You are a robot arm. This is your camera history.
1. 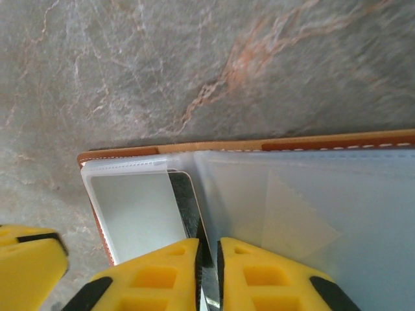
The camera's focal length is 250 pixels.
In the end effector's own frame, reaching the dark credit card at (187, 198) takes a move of 0.01 m to the left, 0.02 m up and 0.01 m forward.
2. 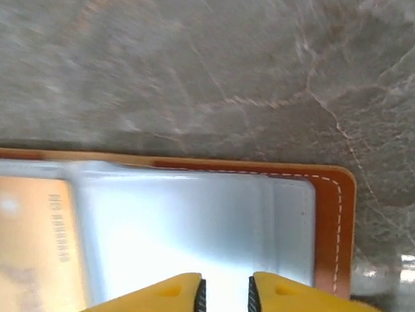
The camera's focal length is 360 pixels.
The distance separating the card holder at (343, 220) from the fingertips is 0.04 m.
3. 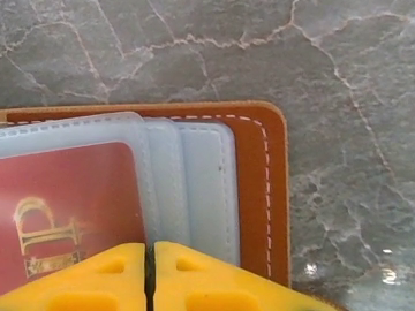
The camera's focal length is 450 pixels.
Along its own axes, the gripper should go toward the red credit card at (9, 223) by 0.03 m to the left and 0.01 m up.
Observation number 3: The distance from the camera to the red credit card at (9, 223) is 0.09 m.
